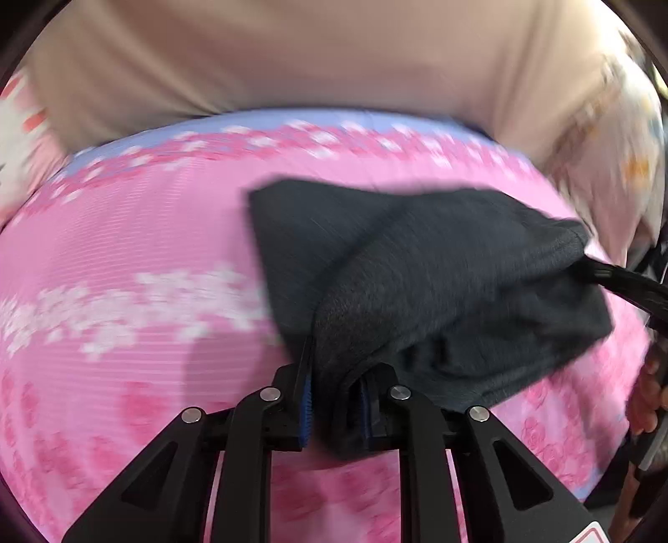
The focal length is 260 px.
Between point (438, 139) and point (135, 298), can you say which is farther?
point (438, 139)

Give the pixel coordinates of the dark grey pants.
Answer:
(439, 284)

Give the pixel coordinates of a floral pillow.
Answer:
[617, 138]

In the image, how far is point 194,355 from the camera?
13.9cm

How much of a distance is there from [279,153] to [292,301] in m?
0.235

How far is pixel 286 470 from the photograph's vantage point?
4.26 inches

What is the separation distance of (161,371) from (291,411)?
11.1cm

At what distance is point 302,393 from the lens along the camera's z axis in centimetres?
7.9

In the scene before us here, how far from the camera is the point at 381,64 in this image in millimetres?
320

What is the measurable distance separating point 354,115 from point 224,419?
513 mm

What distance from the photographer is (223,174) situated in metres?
0.261

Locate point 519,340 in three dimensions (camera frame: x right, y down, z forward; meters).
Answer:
(0.137, 0.044, 0.152)

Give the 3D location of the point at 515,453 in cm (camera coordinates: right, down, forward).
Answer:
(4.9, 4.7, 4.5)

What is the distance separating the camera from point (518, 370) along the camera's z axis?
0.475ft

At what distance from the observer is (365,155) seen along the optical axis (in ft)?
1.089

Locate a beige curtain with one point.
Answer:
[312, 54]

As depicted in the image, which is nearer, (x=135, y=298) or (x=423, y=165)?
(x=135, y=298)

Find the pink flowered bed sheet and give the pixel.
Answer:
[125,259]

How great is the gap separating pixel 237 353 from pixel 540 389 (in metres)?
0.234

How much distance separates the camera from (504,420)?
0.133 meters

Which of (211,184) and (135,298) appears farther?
(211,184)
